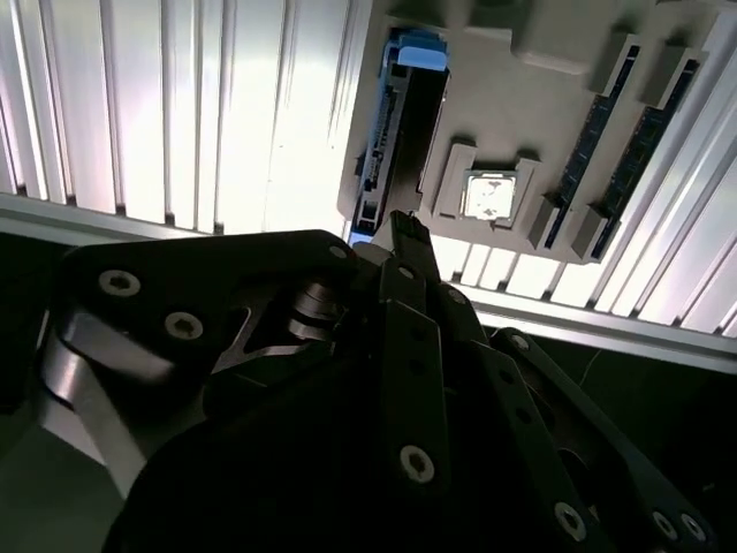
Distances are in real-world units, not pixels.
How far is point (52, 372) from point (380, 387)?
0.180ft

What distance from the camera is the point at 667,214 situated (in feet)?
1.14

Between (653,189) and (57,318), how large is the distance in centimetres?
38.1

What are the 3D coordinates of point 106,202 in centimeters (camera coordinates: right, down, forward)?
(-20.8, -5.8, 36.1)

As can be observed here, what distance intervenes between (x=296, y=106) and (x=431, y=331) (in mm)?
263

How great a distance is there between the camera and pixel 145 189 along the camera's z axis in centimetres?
35.5

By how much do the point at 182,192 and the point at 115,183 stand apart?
0.05m

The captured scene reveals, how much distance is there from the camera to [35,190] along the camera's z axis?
1.177 feet

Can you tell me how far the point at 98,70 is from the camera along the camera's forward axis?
0.31 meters

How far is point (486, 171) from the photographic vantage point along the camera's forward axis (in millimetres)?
319

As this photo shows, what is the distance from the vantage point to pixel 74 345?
7.0 centimetres

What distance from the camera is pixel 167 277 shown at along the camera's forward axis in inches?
3.18

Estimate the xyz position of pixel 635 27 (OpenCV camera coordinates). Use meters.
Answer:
(0.167, -0.154, 0.280)

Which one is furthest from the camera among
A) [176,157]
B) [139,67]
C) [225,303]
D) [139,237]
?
[139,237]

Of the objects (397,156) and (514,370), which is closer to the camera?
(514,370)

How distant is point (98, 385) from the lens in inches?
2.74

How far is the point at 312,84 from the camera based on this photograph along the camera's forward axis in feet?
1.02

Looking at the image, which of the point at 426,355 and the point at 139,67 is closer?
the point at 426,355

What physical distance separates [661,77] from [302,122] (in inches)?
9.22

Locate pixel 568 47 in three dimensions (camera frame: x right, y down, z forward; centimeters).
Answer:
(7.3, -8.2, 16.4)

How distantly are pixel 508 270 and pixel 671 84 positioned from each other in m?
0.17

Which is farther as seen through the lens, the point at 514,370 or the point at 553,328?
the point at 553,328

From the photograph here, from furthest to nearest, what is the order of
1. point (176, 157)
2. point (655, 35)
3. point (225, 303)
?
point (176, 157) > point (655, 35) > point (225, 303)
